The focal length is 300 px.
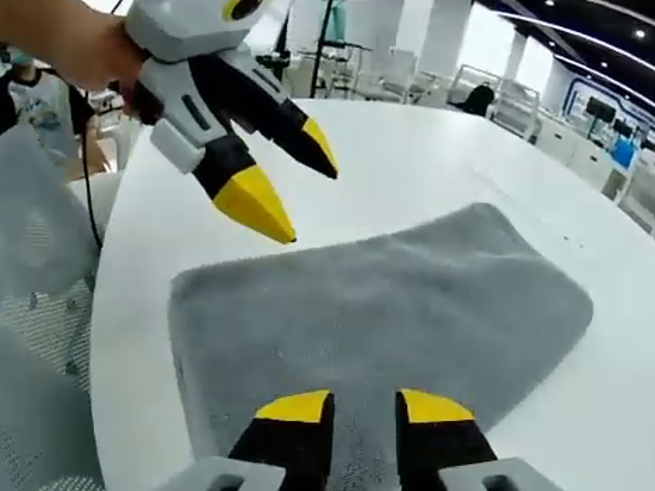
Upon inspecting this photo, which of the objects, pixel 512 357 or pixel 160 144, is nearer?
pixel 160 144

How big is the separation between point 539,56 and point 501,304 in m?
7.491

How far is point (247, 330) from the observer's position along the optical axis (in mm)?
201

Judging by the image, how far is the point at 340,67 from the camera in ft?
7.075

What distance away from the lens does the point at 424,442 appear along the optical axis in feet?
0.227

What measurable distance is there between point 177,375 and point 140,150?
1.494ft

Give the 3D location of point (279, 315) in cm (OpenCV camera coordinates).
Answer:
(-3.7, 5.2, 21.6)

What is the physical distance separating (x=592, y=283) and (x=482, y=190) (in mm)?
238

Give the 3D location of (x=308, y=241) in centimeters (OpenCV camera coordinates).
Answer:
(-1.8, -0.4, 28.9)

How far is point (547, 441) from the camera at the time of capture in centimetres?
13.5

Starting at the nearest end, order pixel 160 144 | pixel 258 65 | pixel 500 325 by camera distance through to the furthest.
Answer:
pixel 160 144, pixel 258 65, pixel 500 325

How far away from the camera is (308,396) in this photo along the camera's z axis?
10.1 centimetres

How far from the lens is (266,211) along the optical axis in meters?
0.166

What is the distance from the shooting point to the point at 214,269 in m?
0.243

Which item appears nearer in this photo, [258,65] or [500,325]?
[258,65]

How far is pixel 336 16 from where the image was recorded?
153.6 centimetres

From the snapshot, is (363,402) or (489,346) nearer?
(363,402)

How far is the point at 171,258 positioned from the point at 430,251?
0.851ft

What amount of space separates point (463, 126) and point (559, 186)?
378mm

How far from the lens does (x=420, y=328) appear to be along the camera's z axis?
0.716 feet

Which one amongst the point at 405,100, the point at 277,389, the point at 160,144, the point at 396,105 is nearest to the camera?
the point at 160,144

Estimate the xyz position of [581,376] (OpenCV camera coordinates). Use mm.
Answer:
(231, 119, 175)

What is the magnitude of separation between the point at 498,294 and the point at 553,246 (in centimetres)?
18.4
